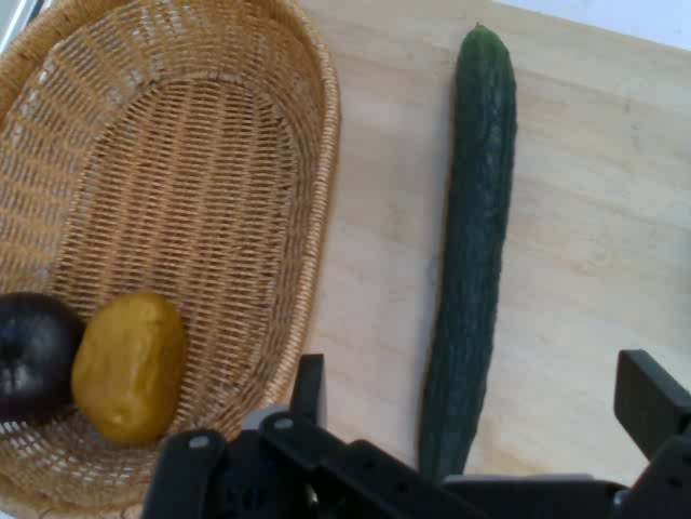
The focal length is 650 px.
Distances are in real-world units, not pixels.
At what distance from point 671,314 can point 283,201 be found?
0.818 ft

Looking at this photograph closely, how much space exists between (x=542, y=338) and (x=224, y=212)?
0.746 ft

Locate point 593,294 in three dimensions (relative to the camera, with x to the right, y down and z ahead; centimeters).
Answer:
(14.5, 2.1, 38.5)

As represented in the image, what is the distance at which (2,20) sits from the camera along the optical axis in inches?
21.21

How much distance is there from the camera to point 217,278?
44.4 centimetres

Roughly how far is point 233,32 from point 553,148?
9.38 inches

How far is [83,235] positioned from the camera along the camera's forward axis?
1.570 ft

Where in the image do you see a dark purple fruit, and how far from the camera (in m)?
[32,355], 0.393 m

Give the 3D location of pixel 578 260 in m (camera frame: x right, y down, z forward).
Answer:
(0.139, 0.001, 0.394)

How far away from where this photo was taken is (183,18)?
479mm

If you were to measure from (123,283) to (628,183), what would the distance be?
33.9cm

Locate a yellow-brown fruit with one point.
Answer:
(131, 369)

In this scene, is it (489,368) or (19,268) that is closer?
(489,368)

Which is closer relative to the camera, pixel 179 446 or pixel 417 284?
pixel 179 446

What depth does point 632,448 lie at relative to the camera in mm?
356

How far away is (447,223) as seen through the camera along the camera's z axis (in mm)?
400

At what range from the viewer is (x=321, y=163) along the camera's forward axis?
37.3 cm

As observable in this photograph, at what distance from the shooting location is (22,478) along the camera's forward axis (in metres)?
0.393
